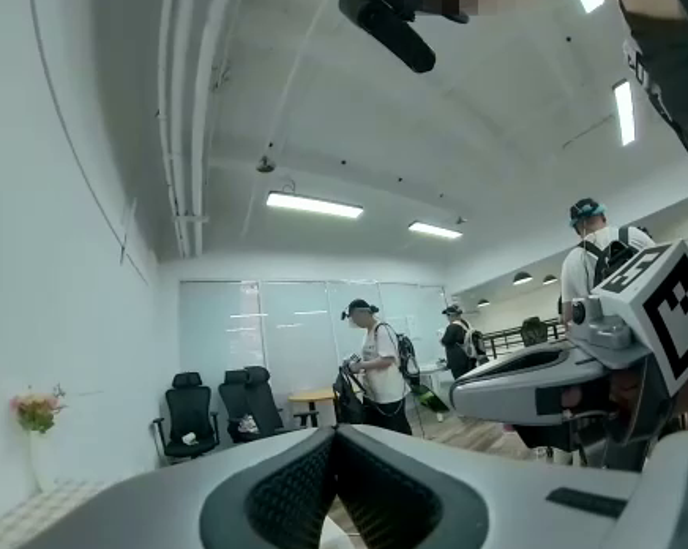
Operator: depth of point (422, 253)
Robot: About 539 centimeters
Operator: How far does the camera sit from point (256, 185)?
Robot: About 235 centimeters
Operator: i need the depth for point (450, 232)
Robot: About 391 centimeters
